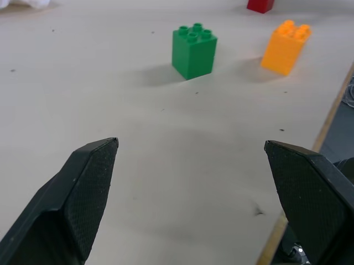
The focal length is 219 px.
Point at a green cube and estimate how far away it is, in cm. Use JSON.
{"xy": [193, 51], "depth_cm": 20.2}
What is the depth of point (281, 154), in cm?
8.9
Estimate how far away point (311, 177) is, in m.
0.07
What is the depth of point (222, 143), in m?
0.16
